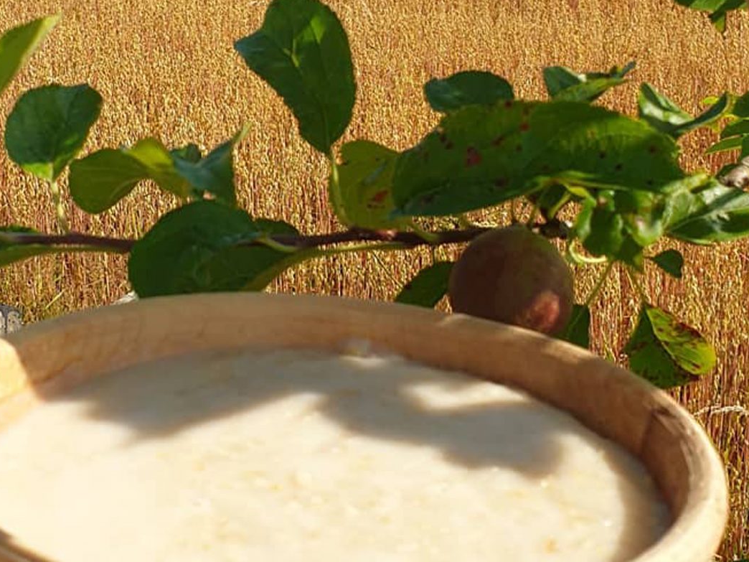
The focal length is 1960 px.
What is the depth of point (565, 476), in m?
0.535
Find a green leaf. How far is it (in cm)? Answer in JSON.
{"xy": [528, 156], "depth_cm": 56.0}
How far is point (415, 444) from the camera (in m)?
0.545
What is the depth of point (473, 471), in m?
0.530
